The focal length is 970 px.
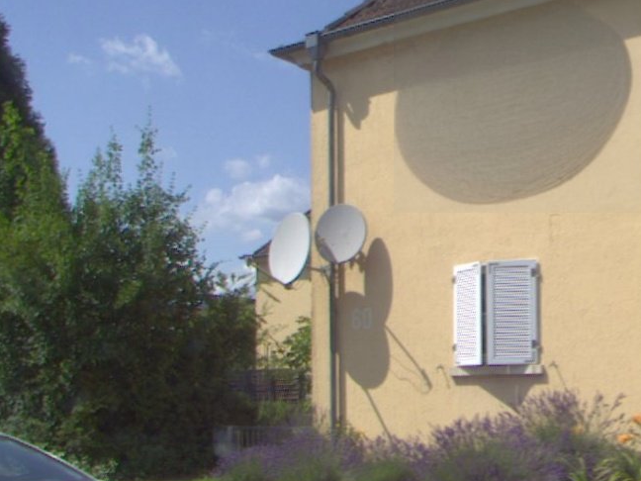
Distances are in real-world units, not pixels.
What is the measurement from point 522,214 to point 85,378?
23.3 feet

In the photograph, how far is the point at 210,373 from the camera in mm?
16858

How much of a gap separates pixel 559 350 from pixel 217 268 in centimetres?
674

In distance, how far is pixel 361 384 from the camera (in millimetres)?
14444

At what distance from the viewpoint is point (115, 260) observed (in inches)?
639

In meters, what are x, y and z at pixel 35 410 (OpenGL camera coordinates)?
(-4.26, -2.52, -15.80)

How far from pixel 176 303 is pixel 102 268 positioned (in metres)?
1.63

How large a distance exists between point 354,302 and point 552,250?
347cm

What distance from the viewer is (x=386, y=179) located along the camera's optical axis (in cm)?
1454

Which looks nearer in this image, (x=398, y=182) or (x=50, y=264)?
(x=398, y=182)

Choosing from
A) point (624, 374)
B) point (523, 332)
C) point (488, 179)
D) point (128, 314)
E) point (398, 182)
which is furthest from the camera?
point (128, 314)

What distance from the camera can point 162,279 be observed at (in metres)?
15.6

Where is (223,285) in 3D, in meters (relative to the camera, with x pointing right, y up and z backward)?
(-1.48, -0.70, -16.16)

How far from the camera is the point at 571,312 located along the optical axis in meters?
12.1

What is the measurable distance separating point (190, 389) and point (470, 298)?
17.7 feet

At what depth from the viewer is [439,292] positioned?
1362 centimetres

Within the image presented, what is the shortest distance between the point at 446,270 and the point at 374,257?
134cm

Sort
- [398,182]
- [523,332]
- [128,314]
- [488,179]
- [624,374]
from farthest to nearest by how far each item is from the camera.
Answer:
[128,314] > [398,182] > [488,179] > [523,332] > [624,374]

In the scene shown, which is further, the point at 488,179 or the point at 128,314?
the point at 128,314

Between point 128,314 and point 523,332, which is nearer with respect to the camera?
point 523,332

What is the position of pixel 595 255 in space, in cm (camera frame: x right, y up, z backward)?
(343, -14, -1194)

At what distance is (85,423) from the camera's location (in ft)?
50.0

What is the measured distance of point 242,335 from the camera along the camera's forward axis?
1697 cm
